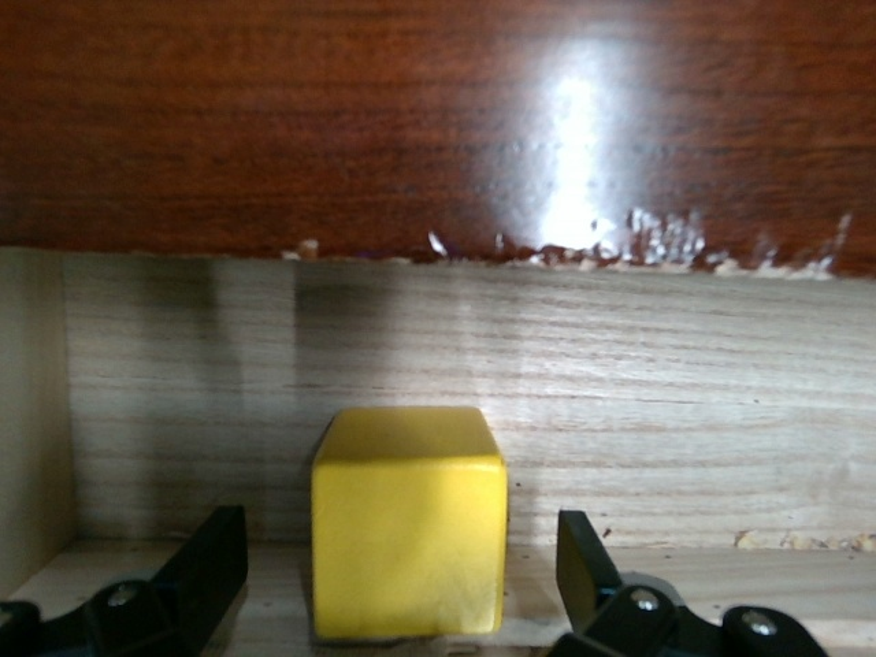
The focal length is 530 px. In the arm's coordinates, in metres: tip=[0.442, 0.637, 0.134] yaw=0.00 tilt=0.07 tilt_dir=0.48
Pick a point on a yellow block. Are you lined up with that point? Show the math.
Yellow block: at (408, 479)
Where the gripper would land: (406, 523)
Gap right in the image ~ 0.001 m
Gap up in the image ~ 0.025 m
Image right, in the arm's axes = (cos(yaw), sin(yaw)) = (cos(0.00), sin(0.00)) = (1.000, 0.000)
Image up, in the arm's axes = (-sin(yaw), cos(yaw)) = (0.000, 1.000)
Move = gap right * image right + gap up * image up = 0.001 * (1.000, 0.000) + 0.025 * (0.000, 1.000) = (0.001, 0.025) m
New position = tip + move = (0.442, 0.637) + (0.001, 0.025) = (0.443, 0.662) m
Distance to move = sqrt(0.001**2 + 0.025**2) = 0.025 m
Lined up (within 0.02 m)? 0.025 >= 0.02, so no
